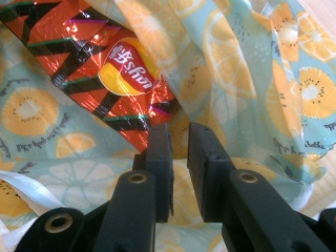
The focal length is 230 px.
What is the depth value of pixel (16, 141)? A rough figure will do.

Around 17 centimetres

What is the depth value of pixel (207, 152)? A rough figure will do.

Around 8 centimetres

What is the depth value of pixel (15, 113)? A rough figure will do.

Around 18 centimetres

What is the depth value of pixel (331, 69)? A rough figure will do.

Around 21 centimetres

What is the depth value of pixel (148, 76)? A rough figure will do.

Around 17 centimetres

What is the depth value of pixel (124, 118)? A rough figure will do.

Around 17 centimetres

